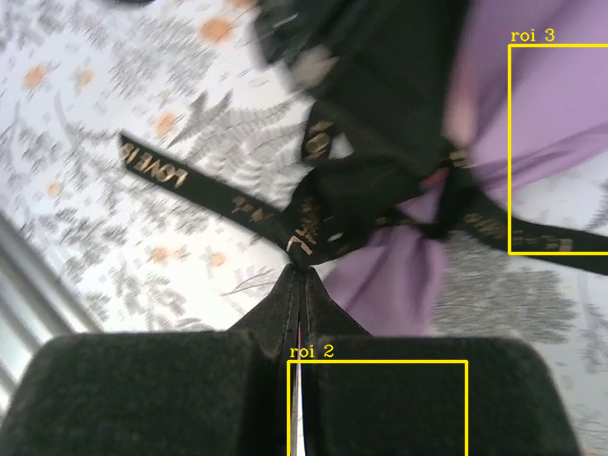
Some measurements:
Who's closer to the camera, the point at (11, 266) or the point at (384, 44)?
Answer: The point at (384, 44) is closer to the camera.
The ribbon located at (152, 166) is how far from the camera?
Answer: Depth: 27.0cm.
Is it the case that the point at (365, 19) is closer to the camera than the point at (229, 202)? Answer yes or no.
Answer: yes
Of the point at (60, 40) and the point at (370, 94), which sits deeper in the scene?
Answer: The point at (60, 40).
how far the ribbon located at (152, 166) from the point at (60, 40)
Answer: Estimated: 13.4cm.
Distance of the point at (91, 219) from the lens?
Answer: Around 26.9cm.
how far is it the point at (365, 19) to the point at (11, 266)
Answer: My estimate is 29.7cm.
